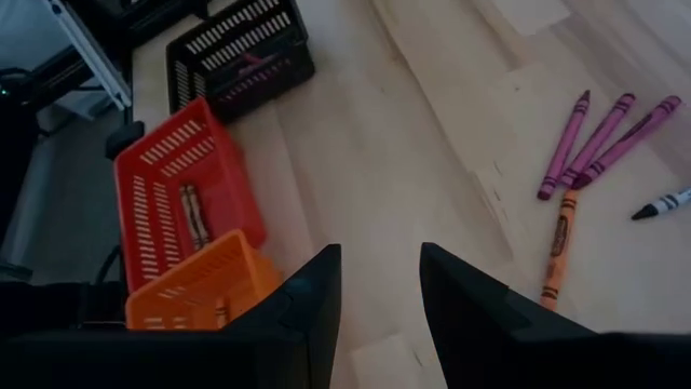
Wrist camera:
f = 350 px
How far does the surface at (549, 292) lie from the point of view of this shot? -> 224mm
Let me know the depth of the surface at (389, 103). -> 324mm
Figure out whether the surface at (139, 232) or the surface at (498, 300) is nearer the camera. -> the surface at (498, 300)
Measure how far the surface at (549, 292) and the surface at (323, 345) are from each other. -> 202mm
Report the depth value at the surface at (75, 239). -> 1627mm
Estimate depth: the surface at (475, 139). -> 282mm
